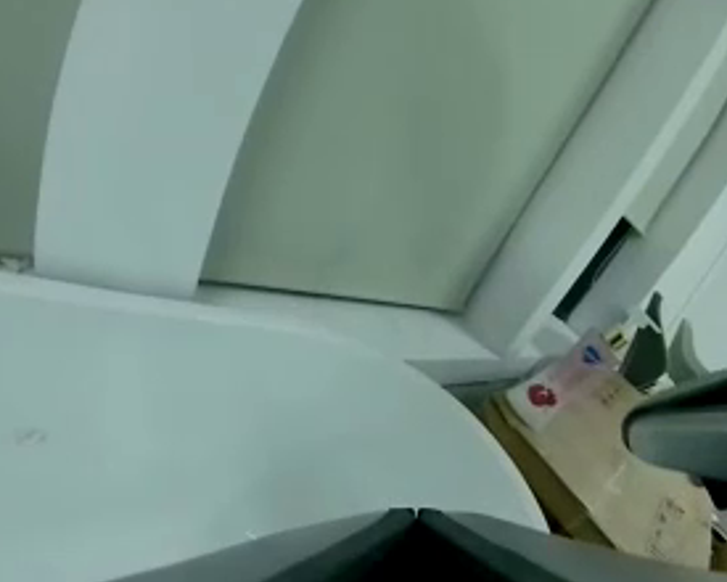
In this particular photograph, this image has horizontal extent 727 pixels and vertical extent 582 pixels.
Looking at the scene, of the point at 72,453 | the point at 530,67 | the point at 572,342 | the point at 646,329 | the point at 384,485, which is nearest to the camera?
the point at 72,453

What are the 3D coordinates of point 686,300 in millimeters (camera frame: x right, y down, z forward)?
(2009, 39, 2036)

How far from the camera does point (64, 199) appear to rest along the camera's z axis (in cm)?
39.2

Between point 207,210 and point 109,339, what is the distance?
200 millimetres

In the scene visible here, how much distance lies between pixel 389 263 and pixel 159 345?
0.56 m

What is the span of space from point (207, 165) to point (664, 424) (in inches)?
19.41

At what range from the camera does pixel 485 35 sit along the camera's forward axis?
66.8cm

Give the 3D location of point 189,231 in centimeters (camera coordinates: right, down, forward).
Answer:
(-22.1, -7.6, 49.1)

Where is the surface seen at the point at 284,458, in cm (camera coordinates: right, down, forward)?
(-14.1, 28.9, 65.7)

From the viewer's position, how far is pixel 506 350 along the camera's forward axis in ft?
3.62

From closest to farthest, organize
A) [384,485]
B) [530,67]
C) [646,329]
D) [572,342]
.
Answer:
[384,485] < [530,67] < [646,329] < [572,342]

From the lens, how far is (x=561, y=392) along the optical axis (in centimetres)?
57.9

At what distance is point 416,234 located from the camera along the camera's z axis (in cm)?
91.3

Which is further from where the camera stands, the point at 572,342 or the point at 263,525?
the point at 572,342

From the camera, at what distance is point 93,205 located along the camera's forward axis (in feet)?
1.35

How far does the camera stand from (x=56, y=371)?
0.43 meters

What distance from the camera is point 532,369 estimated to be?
128.9 centimetres

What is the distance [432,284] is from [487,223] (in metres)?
0.22

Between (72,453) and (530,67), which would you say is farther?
(530,67)

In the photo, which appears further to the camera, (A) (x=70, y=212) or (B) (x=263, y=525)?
(B) (x=263, y=525)

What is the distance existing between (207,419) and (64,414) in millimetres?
206

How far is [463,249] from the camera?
1.04m

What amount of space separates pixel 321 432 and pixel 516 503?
0.33 metres
